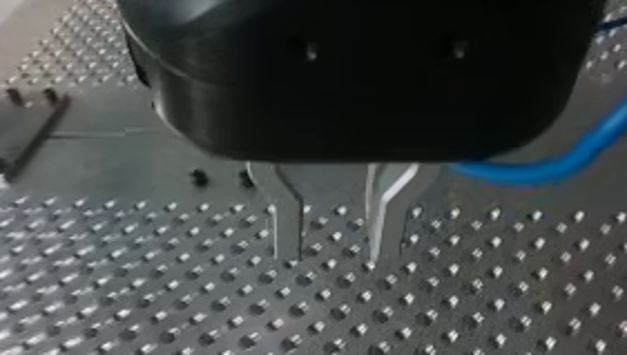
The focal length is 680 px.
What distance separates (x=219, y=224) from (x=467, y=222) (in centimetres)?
13.3

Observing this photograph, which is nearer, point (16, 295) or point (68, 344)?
point (68, 344)

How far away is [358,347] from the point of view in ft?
0.985

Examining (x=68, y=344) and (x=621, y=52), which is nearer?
(x=68, y=344)

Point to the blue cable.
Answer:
(543, 168)

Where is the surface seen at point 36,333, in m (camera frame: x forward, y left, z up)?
(0.327, 0.137, -0.077)

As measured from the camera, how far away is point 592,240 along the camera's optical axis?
1.098ft

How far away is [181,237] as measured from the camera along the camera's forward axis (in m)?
0.369

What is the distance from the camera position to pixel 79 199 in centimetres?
40.7

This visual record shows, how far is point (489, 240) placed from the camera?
0.343 meters

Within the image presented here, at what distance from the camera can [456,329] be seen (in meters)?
0.303

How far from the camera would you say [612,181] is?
365 millimetres

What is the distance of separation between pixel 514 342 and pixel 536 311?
0.82 inches

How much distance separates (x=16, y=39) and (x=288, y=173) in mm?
328

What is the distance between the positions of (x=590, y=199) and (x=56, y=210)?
0.299 meters

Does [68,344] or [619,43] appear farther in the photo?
[619,43]

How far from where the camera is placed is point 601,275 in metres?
0.317

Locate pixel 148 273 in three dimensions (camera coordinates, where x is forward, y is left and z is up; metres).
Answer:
(0.352, 0.087, -0.051)
